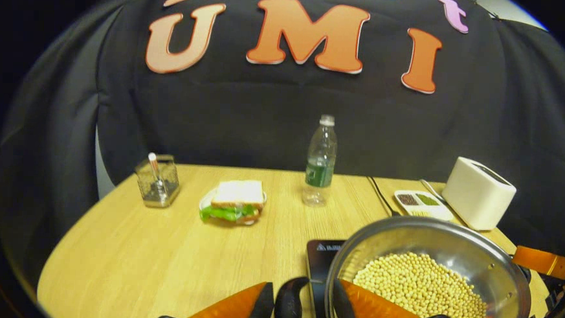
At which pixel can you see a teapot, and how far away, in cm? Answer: Not in view.
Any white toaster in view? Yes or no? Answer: Yes.
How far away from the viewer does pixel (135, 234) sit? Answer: Roughly 31.4 cm.
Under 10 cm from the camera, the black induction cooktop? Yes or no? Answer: No.
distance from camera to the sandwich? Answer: Roughly 39.4 cm.
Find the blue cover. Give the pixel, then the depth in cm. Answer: Not visible.
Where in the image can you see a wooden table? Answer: (147, 259)
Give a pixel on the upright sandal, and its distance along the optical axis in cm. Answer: Not in this picture.
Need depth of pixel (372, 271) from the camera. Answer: Roughly 19.4 cm.
